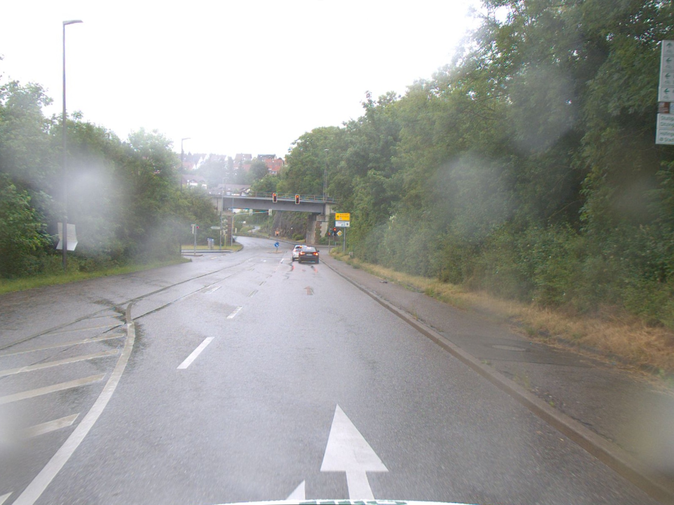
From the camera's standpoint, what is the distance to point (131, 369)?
27.0ft

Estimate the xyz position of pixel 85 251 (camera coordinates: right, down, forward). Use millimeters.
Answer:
(-11495, -39, 30769)

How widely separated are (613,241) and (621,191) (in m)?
2.22

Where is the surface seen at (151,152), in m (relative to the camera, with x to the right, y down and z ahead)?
(-11.56, -5.97, 42.01)

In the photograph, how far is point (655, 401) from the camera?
22.4 feet

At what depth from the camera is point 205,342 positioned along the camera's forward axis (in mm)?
10596

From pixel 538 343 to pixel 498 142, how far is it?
9.47 m

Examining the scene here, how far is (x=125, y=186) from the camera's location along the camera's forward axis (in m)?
41.7

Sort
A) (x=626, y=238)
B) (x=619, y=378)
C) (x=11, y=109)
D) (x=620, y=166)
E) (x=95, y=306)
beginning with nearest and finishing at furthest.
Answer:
1. (x=619, y=378)
2. (x=626, y=238)
3. (x=620, y=166)
4. (x=95, y=306)
5. (x=11, y=109)

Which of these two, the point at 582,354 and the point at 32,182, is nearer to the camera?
the point at 582,354

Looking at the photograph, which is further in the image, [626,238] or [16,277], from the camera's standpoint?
[16,277]

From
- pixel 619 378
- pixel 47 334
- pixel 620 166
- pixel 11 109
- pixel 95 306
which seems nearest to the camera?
pixel 619 378

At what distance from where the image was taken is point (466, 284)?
2145cm

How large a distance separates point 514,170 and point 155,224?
33410 mm

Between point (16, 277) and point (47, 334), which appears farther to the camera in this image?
point (16, 277)

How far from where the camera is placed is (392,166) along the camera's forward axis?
46.5 metres

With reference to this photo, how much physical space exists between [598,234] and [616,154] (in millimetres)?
1835

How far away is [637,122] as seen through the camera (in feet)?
42.5

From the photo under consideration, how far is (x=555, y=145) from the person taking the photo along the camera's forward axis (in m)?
17.1

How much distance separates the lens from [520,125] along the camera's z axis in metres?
17.6

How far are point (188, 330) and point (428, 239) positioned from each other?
19129mm

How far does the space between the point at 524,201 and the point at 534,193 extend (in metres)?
0.63

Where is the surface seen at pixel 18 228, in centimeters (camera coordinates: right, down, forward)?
(-1012, -73, 2131)
